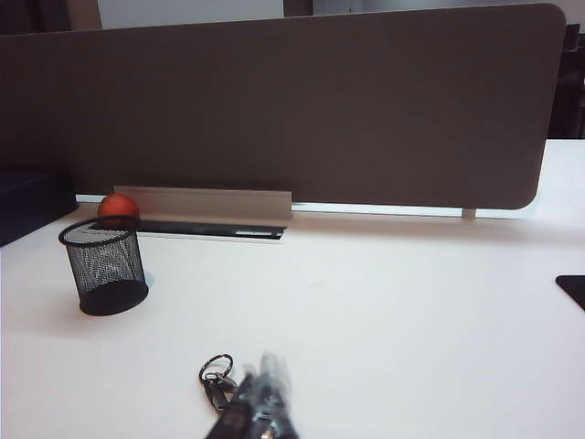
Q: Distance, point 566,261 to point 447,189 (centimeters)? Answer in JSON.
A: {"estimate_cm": 21.5}
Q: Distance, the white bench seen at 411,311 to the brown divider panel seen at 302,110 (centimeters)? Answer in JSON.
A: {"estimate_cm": 40.1}
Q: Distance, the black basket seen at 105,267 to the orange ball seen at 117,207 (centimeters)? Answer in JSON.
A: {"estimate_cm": 30.9}
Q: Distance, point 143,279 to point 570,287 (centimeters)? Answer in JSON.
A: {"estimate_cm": 55.1}
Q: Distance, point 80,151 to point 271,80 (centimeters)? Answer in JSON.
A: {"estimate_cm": 43.6}
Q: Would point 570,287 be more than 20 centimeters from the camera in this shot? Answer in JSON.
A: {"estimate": true}
